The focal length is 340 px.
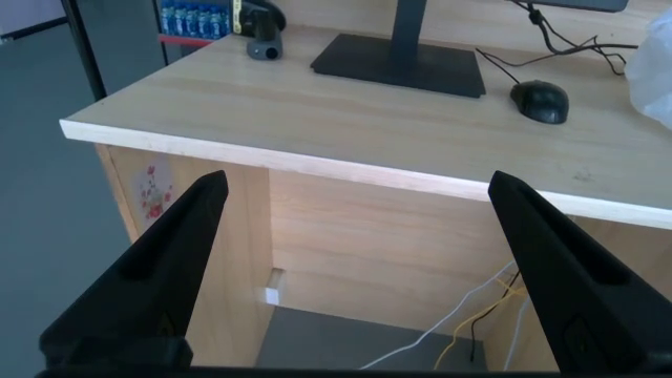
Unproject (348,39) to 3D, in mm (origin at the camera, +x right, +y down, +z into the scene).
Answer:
(19, -235, 508)

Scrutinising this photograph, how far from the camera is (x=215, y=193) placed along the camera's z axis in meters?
0.12

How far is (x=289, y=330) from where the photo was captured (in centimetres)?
106.2

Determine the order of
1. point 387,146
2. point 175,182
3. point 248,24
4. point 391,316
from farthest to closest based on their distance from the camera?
point 391,316, point 248,24, point 175,182, point 387,146

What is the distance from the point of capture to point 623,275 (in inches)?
3.27

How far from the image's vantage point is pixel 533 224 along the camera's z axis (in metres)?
0.10

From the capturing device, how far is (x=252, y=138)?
11.52 inches

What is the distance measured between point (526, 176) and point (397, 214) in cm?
56.1

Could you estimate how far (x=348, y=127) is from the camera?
317mm

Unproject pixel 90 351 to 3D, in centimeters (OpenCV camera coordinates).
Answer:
(-4.5, 2.8, 6.3)

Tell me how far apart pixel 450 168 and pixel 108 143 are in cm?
29.7

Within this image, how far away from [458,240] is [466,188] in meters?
0.64

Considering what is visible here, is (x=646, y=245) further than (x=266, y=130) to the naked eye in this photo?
Yes

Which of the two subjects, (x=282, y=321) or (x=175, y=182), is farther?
(x=282, y=321)

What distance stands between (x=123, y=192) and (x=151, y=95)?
102 mm

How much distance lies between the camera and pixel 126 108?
0.32 metres

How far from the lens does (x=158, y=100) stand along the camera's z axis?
336mm

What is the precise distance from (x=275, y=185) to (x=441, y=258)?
1.532 ft

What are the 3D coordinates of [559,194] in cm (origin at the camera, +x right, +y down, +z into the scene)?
(17.1, -0.2, 26.1)

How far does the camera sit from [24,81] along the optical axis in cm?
209.3

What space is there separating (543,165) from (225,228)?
484mm

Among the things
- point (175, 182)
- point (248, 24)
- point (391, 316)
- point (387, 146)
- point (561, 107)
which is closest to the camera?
point (387, 146)

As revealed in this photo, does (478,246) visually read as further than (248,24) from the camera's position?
Yes
